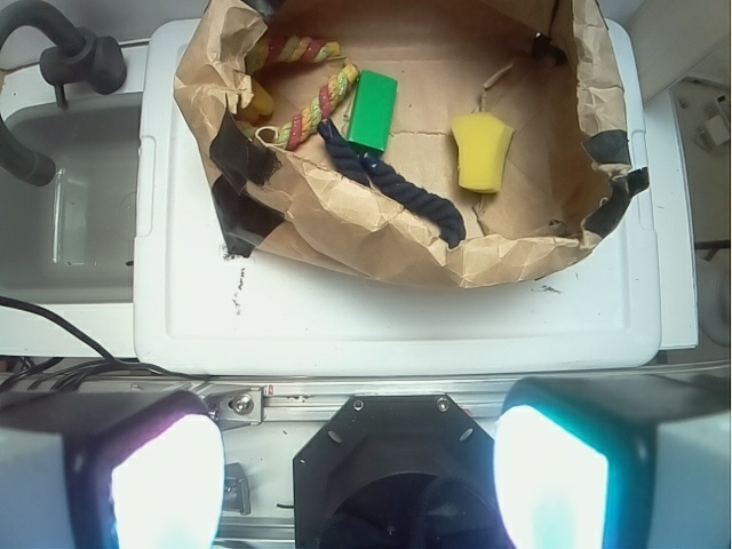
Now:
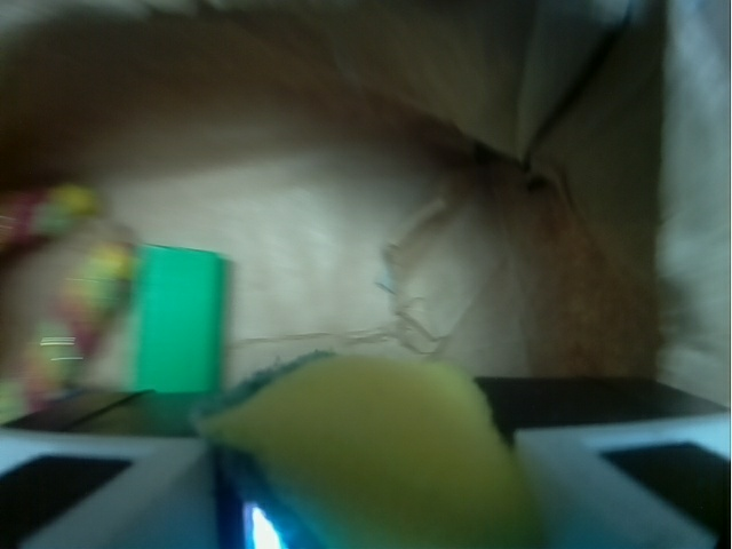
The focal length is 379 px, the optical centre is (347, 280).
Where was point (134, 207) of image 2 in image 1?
[357, 58]
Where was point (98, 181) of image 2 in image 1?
[342, 43]
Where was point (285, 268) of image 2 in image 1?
[426, 96]
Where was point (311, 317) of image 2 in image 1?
[436, 122]
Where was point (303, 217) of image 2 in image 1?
[438, 74]
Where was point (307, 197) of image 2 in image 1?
[442, 64]
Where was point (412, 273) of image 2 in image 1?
[491, 109]
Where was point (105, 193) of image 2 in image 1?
[344, 49]
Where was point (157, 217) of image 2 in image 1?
[367, 64]
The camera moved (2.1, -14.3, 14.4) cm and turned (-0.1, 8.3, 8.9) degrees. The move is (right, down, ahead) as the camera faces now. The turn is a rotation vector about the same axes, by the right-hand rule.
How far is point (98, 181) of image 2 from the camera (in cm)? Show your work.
Same point in image 1: (342, 43)
Lens distortion: too large to triangulate
Depth by eye ≈ 14.0 cm
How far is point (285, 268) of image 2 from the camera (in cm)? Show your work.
Same point in image 1: (426, 96)
Lens distortion: small
With the camera's turn undone = (426, 96) rotated by (0.1, -8.3, -8.9) degrees = (341, 92)
Shift in y = 92 - 268 = -176 px
Pixels from centre = 92 - 280 = -188 px
Depth = (focal length · move down - pixels from centre · move ahead) / shift = (379 · (-14.3) - (-188) · 14.4) / (-176) = (-5419.7 - (-2707.2)) / (-176) = -2712.5 / (-176) = 15.4 cm
